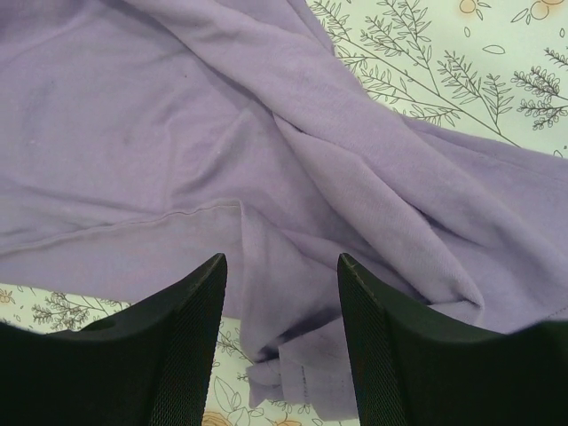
Under 30 centimetres from my fingertips to the shirt at column 177, row 133? Write 1 for yes and 0 for no.
1
